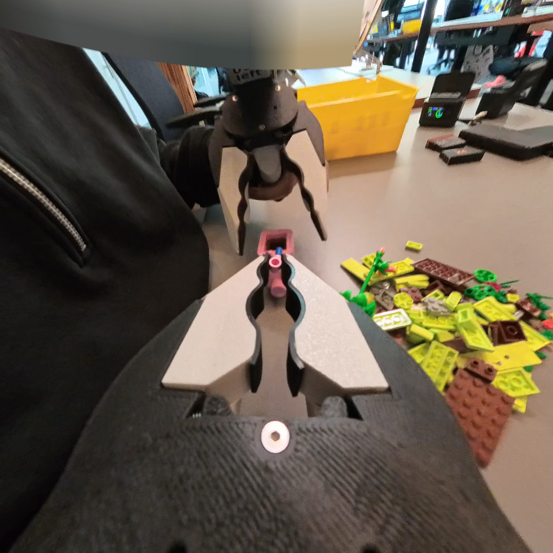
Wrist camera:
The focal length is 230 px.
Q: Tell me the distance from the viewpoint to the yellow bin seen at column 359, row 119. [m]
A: 0.426 m
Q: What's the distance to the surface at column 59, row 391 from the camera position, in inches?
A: 5.2 in
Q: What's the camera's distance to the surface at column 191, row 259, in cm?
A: 25.5 cm
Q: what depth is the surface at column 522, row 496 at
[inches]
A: 5.1 in
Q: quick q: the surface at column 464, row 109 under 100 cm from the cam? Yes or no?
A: Yes
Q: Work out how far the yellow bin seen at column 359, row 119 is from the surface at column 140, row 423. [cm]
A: 52.5 cm
